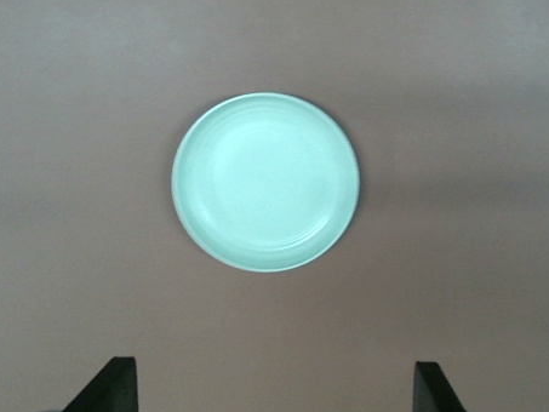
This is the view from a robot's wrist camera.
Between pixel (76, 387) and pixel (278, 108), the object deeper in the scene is pixel (76, 387).
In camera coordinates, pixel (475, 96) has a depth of 19.9 inches.
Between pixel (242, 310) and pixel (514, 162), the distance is 14.5 inches.
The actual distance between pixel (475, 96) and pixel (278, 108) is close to 8.6 inches.
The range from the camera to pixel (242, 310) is 23.1 inches.
